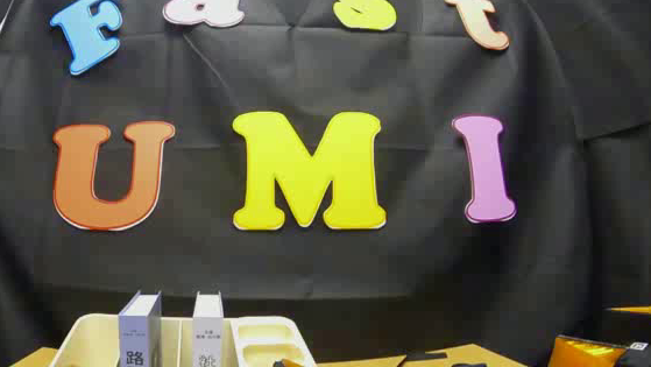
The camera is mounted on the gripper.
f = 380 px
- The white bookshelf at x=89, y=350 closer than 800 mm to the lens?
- yep
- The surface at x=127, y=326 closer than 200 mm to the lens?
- nope
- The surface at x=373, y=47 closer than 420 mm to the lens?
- nope
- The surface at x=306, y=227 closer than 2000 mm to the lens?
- yep
